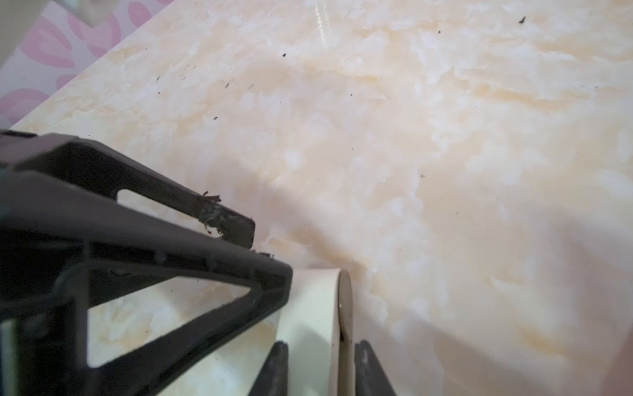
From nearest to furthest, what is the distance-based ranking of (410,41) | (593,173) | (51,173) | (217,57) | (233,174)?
(51,173), (593,173), (233,174), (410,41), (217,57)

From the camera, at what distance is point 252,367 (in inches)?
5.33

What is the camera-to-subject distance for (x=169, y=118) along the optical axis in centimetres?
25.6

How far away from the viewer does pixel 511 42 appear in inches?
7.79

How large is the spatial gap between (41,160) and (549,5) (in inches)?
12.17

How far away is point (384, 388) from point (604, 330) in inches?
4.05

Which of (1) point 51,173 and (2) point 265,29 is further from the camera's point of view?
(2) point 265,29

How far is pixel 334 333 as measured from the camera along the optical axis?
4.06 inches

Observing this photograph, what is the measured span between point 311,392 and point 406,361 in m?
0.050

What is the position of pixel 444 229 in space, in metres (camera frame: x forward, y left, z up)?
(0.145, -0.066, -0.015)

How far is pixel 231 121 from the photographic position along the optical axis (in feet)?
0.761

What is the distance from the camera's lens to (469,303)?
126 mm

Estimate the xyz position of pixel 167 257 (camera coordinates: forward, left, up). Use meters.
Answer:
(0.072, 0.038, -0.014)

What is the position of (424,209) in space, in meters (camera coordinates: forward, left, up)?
(0.153, -0.059, -0.006)

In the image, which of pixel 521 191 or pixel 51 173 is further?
pixel 521 191

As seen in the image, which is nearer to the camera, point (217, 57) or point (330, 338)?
point (330, 338)

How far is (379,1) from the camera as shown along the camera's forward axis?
267 millimetres

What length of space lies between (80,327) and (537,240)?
0.172 m

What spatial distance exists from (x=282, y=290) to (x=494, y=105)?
0.168 meters

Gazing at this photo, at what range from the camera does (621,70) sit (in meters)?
0.165

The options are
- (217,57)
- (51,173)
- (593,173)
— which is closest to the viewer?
(51,173)

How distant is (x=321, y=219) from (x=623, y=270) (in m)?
0.137

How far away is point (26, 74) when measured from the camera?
15.10 inches
